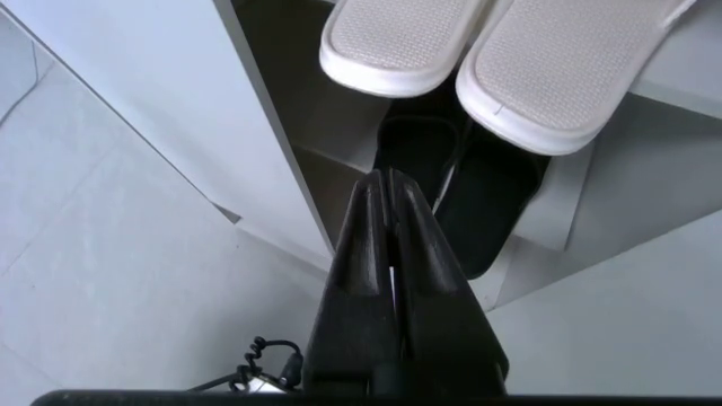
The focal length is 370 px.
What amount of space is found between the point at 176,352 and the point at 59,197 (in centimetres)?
52.2

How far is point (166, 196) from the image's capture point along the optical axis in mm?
873

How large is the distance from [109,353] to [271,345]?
0.333m

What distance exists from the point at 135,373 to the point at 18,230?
19.27 inches

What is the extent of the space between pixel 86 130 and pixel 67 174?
13.7cm

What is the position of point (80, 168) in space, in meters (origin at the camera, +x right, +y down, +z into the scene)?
(-0.710, -0.085, 0.938)

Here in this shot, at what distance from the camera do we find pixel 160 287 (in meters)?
0.777

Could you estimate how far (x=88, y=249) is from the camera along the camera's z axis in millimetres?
830

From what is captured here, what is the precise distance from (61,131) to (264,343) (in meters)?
0.841

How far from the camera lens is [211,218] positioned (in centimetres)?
83.7

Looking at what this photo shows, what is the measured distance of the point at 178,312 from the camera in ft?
2.458

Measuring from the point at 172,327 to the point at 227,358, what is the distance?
13.5 cm

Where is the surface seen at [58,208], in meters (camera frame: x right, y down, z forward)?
(-0.731, 0.016, 0.892)

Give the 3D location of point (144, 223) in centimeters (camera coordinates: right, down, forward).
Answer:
(-49.1, 5.1, 84.6)

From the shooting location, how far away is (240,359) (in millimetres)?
705

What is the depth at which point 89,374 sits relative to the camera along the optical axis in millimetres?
725

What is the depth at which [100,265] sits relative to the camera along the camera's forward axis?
31.90 inches

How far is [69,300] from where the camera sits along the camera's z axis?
786 millimetres
